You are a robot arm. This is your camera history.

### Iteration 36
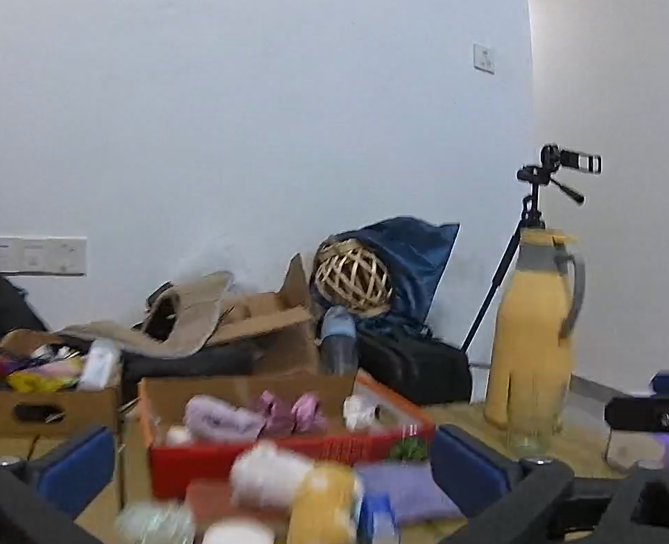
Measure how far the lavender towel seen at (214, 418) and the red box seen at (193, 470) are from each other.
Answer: around 5.8 inches
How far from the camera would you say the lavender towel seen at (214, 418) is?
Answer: around 24.5 inches
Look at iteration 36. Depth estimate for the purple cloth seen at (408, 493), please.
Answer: around 19.2 inches
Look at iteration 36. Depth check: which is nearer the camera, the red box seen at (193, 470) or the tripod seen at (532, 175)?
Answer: the red box

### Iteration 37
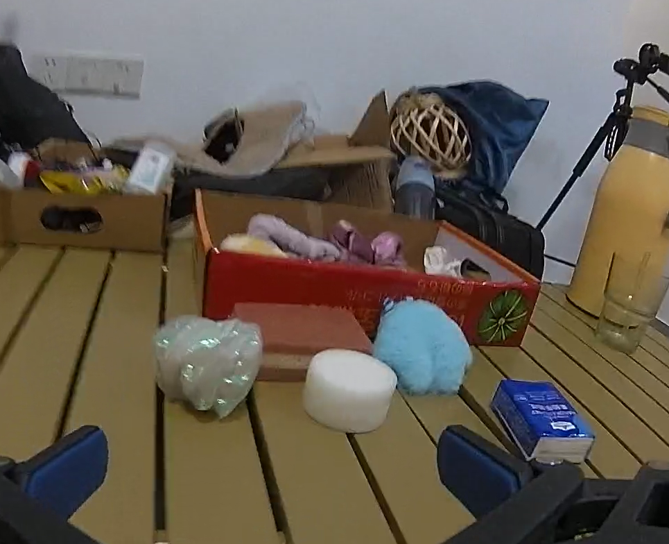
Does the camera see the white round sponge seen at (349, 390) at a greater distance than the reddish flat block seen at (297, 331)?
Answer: no
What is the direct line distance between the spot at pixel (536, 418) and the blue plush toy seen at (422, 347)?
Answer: around 4.4 inches
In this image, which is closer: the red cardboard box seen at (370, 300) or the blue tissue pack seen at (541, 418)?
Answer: the blue tissue pack
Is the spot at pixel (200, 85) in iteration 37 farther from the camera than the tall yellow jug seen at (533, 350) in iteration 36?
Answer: yes
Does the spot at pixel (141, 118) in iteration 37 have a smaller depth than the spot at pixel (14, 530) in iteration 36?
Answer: no
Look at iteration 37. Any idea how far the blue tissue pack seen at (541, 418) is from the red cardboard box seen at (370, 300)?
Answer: around 6.9 inches
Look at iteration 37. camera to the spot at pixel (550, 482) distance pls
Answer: around 3.4 inches
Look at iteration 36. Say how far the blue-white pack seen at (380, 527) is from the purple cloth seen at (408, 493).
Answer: around 4.3 inches
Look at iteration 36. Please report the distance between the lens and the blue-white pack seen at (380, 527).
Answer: around 15.3 inches
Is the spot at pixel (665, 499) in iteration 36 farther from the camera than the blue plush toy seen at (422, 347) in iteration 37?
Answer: no
